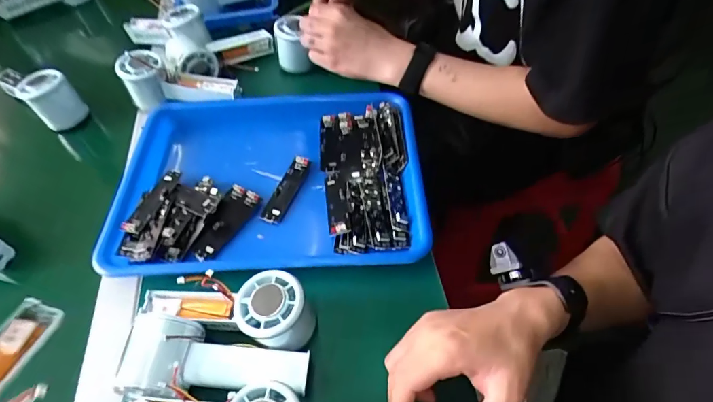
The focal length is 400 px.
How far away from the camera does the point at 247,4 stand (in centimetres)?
69.9

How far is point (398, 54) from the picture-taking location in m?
0.51

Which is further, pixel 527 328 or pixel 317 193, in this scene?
pixel 317 193

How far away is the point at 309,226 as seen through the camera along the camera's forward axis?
0.42 m

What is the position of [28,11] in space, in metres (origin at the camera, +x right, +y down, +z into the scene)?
(-0.581, -0.335, 0.731)

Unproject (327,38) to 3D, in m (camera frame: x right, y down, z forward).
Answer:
(-0.035, -0.201, 0.504)

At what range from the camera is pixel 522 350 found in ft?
0.95

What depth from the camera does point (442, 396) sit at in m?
0.32

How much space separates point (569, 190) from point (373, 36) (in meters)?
0.45

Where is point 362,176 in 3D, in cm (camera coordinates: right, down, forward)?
(0.8, -2.8, 46.2)

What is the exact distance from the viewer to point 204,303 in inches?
14.17

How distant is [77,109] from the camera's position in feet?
1.81

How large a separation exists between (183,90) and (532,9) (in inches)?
17.00

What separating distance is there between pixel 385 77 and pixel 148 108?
1.060 ft

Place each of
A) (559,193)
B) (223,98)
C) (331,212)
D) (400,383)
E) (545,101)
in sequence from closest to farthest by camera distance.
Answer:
(400,383) → (331,212) → (545,101) → (223,98) → (559,193)

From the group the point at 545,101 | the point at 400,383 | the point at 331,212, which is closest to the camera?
the point at 400,383

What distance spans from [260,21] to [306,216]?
1.314ft

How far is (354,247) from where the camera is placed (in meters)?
0.40

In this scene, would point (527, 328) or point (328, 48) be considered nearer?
point (527, 328)

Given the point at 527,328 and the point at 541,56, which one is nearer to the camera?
the point at 527,328

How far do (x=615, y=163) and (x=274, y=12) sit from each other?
2.031 ft

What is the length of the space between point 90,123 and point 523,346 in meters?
0.63

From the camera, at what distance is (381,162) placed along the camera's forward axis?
47.3 centimetres
